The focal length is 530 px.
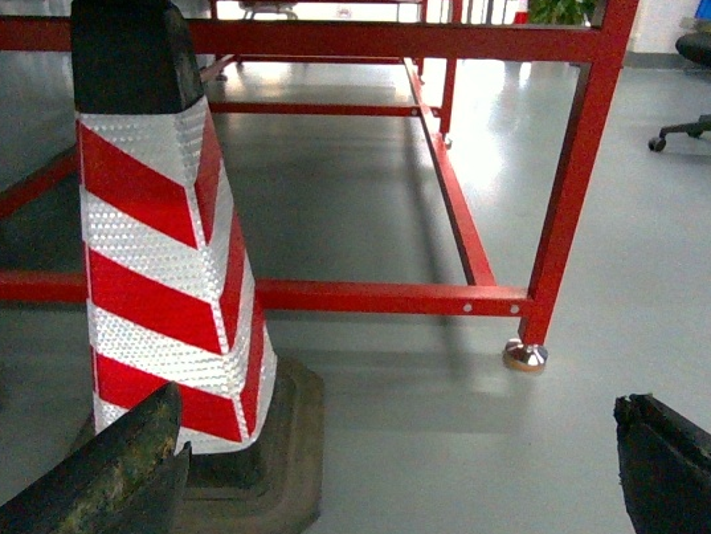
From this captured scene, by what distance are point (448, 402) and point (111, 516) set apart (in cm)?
86.7

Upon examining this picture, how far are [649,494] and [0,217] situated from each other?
1.420 metres

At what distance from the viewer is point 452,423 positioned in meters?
0.855

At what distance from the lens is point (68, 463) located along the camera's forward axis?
0.073 meters

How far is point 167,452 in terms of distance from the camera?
0.087m

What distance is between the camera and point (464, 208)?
4.006 feet

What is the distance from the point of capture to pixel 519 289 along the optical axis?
93.4 cm

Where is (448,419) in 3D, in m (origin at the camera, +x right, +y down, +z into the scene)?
(0.151, 0.250, 0.861)

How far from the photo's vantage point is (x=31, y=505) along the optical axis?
6.6cm

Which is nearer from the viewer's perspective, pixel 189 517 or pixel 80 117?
pixel 80 117

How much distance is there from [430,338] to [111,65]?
0.749 m

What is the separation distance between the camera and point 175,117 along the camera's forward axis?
1.660 feet

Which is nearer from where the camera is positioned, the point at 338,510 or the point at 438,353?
the point at 338,510

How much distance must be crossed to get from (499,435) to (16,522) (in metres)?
0.852

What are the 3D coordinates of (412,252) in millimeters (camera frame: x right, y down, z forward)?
(143, -36, 1335)

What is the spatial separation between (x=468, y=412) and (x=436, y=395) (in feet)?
0.205

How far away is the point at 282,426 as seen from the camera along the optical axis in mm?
795

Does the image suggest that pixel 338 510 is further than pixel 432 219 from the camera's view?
No

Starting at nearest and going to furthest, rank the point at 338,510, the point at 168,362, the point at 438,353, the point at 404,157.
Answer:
the point at 168,362, the point at 338,510, the point at 438,353, the point at 404,157

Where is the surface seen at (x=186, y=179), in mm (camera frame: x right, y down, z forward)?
(-169, -87, 527)

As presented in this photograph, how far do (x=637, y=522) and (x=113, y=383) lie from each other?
626 mm

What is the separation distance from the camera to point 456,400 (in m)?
0.897

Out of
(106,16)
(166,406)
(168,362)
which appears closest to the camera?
(166,406)
